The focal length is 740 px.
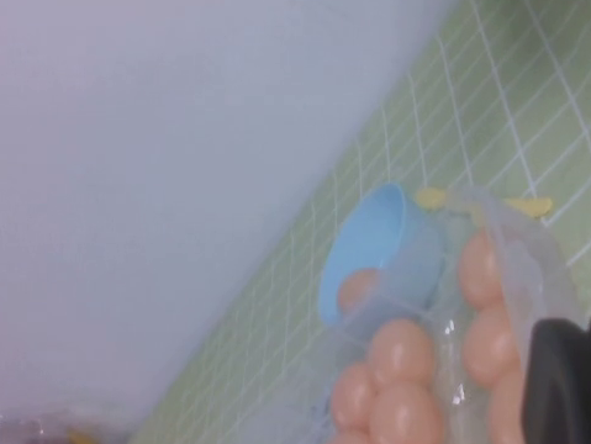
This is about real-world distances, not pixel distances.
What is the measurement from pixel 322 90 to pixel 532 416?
69.0 cm

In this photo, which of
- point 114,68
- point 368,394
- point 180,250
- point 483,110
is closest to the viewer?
point 368,394

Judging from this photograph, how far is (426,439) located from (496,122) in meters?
0.241

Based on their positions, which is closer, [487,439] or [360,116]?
[487,439]

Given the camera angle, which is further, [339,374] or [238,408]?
[238,408]

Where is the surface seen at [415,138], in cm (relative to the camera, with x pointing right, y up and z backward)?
(10.7, 7.4, -66.7)

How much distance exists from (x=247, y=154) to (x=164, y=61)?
0.135 meters

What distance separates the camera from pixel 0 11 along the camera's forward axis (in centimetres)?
71.7

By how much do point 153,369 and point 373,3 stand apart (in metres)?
0.556

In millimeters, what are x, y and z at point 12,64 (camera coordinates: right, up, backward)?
(-280, 156, -745)

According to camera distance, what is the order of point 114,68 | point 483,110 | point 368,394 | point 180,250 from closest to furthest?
point 368,394 < point 483,110 < point 114,68 < point 180,250

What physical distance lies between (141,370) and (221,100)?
0.413 metres

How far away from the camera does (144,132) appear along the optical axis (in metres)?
0.793

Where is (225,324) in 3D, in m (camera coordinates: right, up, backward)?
(-0.091, -0.133, -0.957)

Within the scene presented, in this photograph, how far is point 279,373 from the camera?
2.384 feet

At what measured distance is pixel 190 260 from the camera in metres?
0.893

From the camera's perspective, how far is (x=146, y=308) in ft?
3.063

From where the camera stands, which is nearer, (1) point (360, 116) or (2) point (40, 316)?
(1) point (360, 116)

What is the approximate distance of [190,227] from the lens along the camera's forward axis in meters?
0.866

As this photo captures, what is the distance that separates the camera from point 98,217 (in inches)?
33.54

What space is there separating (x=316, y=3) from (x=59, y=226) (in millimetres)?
385

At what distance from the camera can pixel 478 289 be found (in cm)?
41.0

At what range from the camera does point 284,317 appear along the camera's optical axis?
0.779 metres
